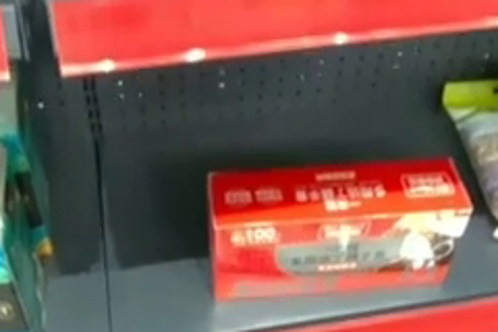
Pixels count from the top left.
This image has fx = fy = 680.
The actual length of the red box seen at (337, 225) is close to 238 mm.
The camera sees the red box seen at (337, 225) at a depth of 615 mm.
